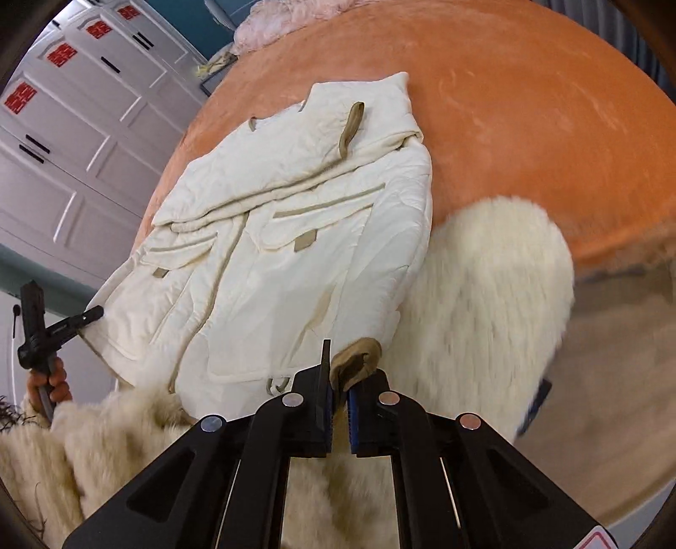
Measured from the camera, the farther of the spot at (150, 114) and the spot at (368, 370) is the spot at (150, 114).
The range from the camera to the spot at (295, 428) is 7.2 centimetres.
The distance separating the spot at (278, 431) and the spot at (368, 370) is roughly 4.4 centimetres.
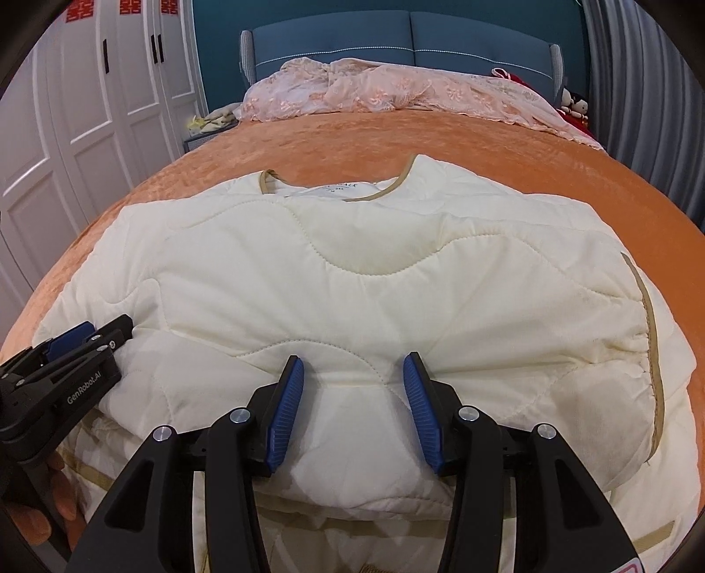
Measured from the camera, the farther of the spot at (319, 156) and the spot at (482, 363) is the spot at (319, 156).
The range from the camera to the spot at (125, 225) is 18.2 centimetres.
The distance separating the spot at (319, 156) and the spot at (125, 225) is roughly 32.9 centimetres.
